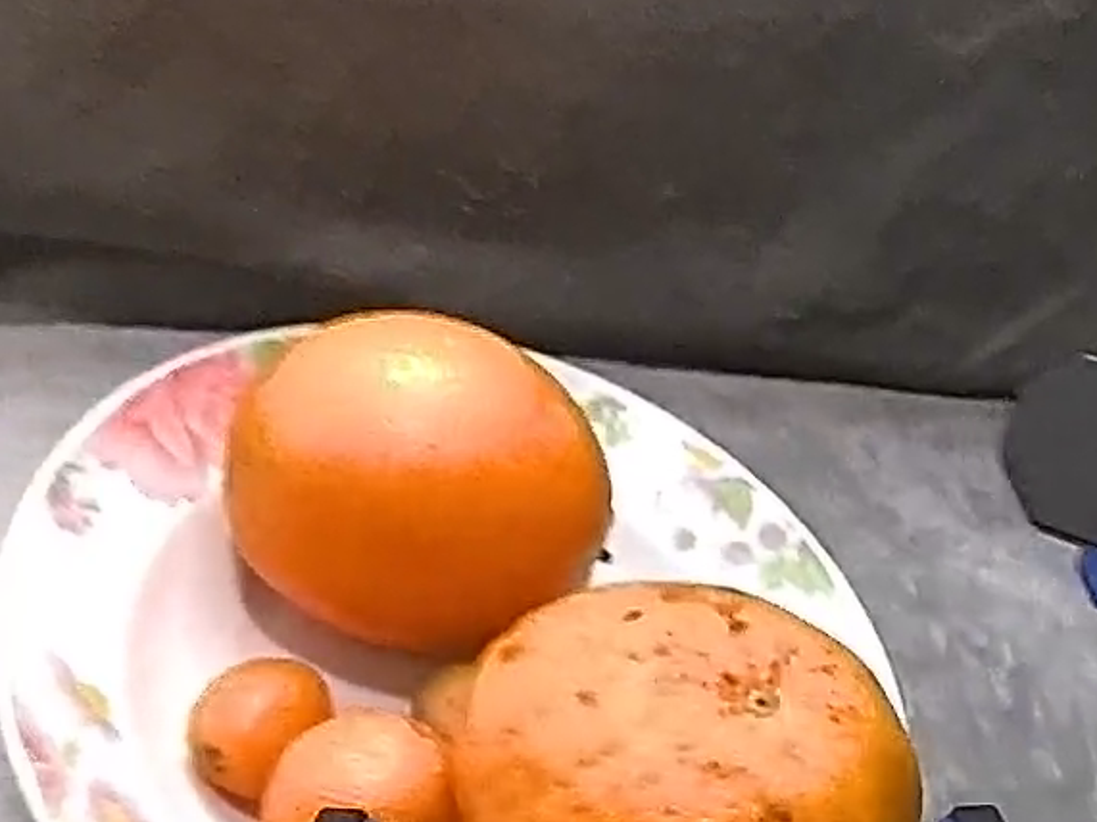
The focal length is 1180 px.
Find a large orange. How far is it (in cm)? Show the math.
Position in the image: (415, 477)
Opposite edges: (244, 396), (587, 567)
Apparent size = √((587 − 244)² + (567 − 396)²) = 383 px
Real size ≈ 7.2 cm
Distance from the camera = focal length × real size ÷ apparent size = 1180 × 7.2 ÷ 383 = 22.2 cm
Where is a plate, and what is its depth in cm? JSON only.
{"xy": [127, 598], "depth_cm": 20.5}
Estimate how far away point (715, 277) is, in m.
0.353
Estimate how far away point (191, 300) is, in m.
0.291
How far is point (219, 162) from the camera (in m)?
0.262
